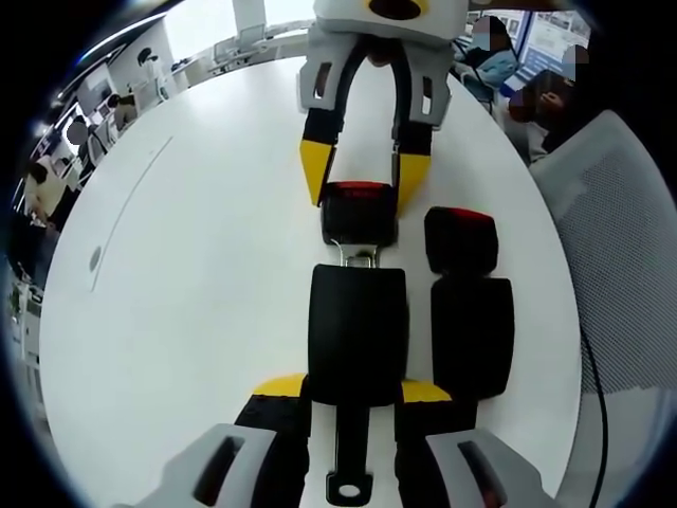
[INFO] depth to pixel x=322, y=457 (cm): 10.3
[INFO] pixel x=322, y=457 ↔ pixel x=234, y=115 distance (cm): 40.7
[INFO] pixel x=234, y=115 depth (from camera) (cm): 24.3
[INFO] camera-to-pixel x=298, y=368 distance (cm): 12.6
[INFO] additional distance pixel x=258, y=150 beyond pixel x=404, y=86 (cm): 9.7
